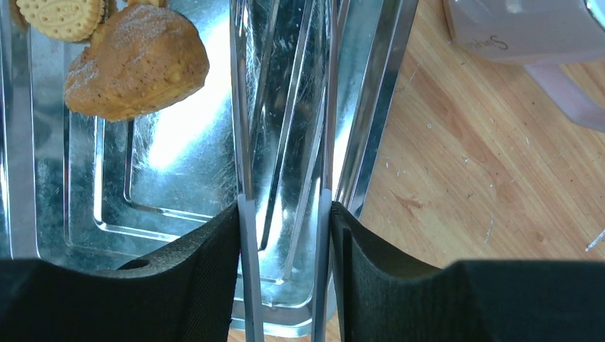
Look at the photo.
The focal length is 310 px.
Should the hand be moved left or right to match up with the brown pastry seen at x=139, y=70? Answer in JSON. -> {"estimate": "left"}
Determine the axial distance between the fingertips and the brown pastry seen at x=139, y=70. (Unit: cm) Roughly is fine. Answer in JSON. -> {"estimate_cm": 8}
